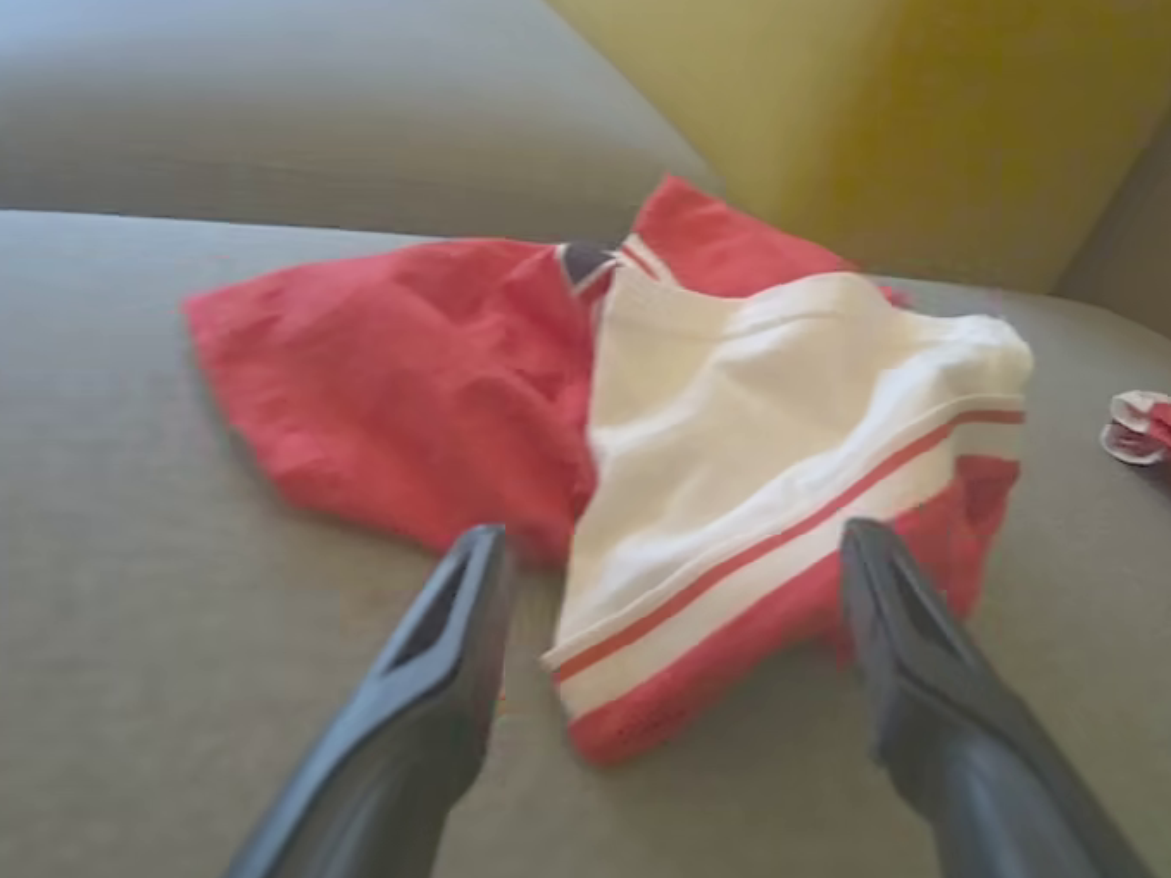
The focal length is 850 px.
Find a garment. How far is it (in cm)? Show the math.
Location: (666, 397)
Edge pixels: (382, 530), (1024, 380)
Span in the image = sqrt((1024 - 382)^2 + (530 - 380)^2) = 659 px
Physical span: about 17.5 cm
Distance = focal length * physical span / span in the image = 850 * 17.5 / 659 = 22.6 cm
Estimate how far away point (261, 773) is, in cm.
17.5
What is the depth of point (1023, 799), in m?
0.07
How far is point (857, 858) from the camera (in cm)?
20.4
